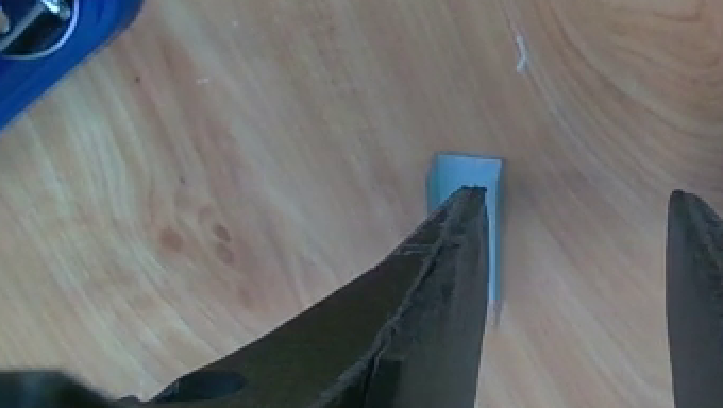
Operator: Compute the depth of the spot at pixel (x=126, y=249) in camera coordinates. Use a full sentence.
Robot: Measured from the camera, the spot at pixel (x=126, y=249) is 0.205 m away.
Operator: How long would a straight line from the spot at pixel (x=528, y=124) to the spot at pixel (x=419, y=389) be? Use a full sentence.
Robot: Measured point to point, the spot at pixel (x=528, y=124) and the spot at pixel (x=419, y=389) are 0.083 m apart.
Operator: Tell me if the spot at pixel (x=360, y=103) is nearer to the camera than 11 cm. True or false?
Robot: false
